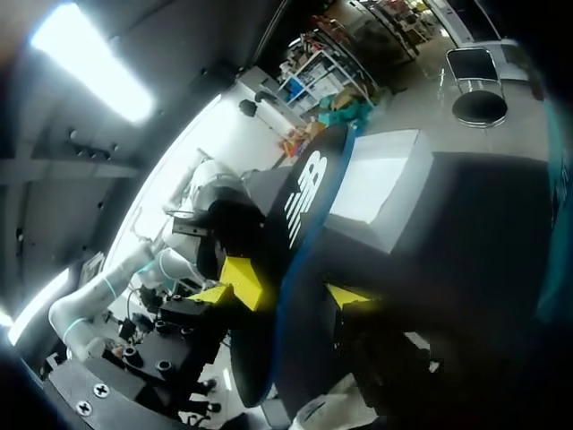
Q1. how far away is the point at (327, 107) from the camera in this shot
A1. 291.1cm

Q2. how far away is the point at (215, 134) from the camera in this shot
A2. 412.1cm

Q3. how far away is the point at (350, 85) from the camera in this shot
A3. 248.4cm

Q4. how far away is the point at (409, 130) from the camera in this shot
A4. 34.4cm

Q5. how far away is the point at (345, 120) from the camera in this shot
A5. 267.8cm

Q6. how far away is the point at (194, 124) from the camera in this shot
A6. 387.2cm

